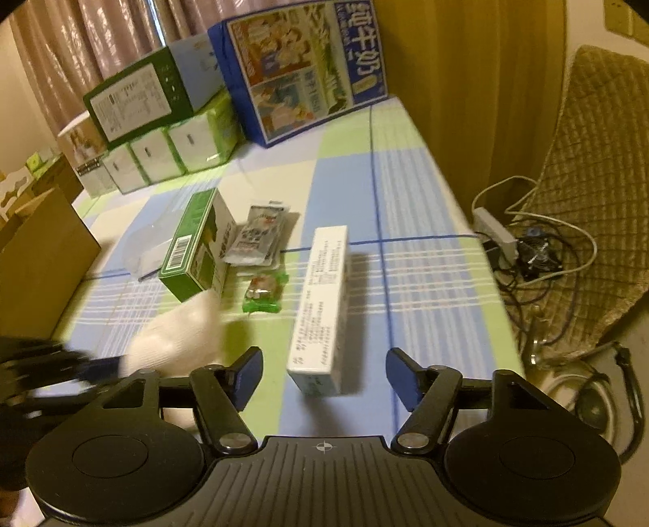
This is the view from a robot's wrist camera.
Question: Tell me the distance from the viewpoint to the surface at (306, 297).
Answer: about 20.3 centimetres

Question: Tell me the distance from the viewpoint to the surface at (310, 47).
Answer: about 38.0 centimetres

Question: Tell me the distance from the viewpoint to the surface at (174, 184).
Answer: about 45.5 centimetres

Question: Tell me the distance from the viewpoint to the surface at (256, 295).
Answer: about 25.0 centimetres

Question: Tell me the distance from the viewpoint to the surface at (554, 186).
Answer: about 54.4 centimetres

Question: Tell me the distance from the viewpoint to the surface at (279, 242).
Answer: about 28.8 centimetres

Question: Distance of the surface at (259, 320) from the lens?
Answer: about 24.7 centimetres

